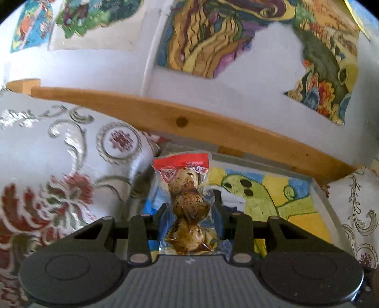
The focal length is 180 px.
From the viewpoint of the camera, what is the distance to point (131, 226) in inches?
3.31

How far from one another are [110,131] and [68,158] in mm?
76

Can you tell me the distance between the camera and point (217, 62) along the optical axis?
320mm

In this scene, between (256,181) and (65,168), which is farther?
(256,181)

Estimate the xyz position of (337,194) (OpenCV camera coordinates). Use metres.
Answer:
(0.328, 0.069, 0.289)

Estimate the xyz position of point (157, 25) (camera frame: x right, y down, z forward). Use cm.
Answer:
(-7.0, -28.9, 27.7)

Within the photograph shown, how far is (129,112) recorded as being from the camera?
29.5cm

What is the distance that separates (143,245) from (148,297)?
2.9 centimetres

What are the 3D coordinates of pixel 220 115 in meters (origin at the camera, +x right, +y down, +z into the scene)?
(0.055, -0.089, 0.313)

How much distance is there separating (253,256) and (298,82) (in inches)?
16.83

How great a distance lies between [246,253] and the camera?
0.06 m

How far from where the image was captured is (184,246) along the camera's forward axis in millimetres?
131

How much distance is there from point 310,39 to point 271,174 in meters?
0.36

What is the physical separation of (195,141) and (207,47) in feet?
0.66

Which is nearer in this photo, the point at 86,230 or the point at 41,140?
the point at 86,230

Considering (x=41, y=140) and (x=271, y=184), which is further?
(x=271, y=184)

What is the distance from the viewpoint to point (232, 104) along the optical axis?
1.187 ft

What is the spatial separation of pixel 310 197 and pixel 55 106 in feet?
1.72

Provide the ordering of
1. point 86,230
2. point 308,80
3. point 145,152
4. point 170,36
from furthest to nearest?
point 308,80, point 170,36, point 145,152, point 86,230

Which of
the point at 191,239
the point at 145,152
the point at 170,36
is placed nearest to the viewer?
the point at 191,239

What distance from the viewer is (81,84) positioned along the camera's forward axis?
324 mm

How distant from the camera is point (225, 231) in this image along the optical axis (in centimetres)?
9.5

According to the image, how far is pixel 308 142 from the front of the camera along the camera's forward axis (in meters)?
0.40
